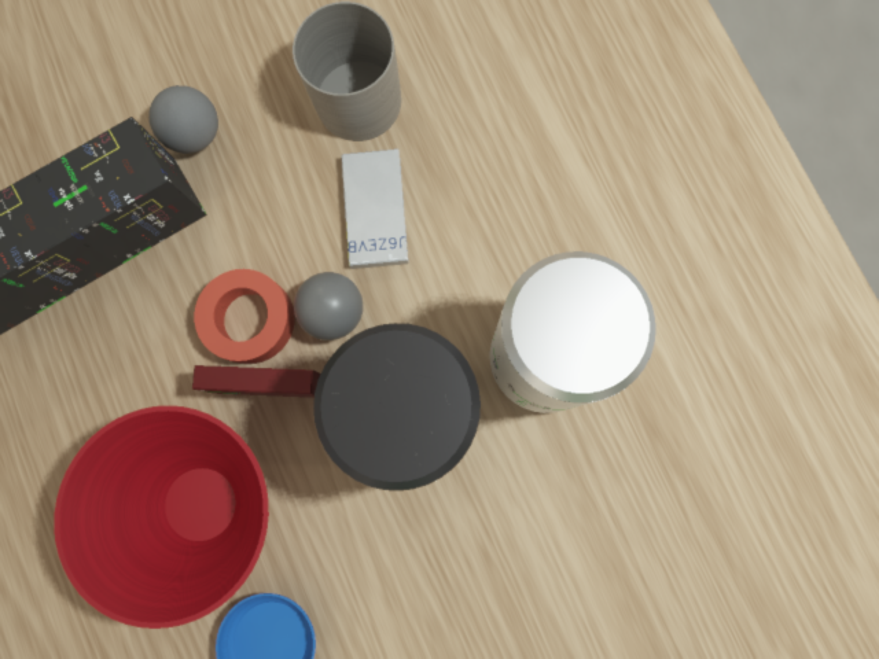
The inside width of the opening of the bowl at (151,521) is 10.4 cm.
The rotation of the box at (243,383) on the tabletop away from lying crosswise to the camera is 2 degrees.
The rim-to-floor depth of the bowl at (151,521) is 5.4 cm.
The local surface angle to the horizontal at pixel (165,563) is 60 degrees.
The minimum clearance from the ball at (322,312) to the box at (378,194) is 1.0 cm.
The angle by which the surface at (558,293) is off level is 0 degrees.
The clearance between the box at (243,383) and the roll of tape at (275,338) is 0.5 cm.
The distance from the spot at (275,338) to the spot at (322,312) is 3.8 cm.
